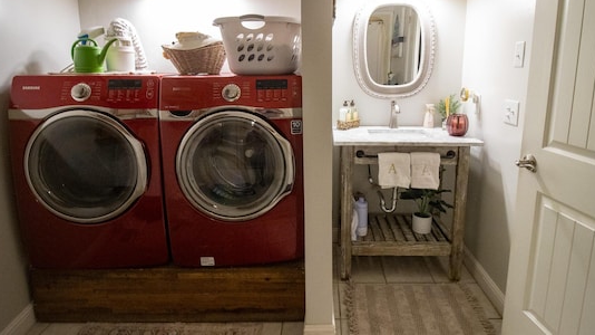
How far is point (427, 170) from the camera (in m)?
1.86
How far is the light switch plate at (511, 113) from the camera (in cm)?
165.2
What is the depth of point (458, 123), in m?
2.03
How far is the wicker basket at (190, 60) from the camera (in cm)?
168.7
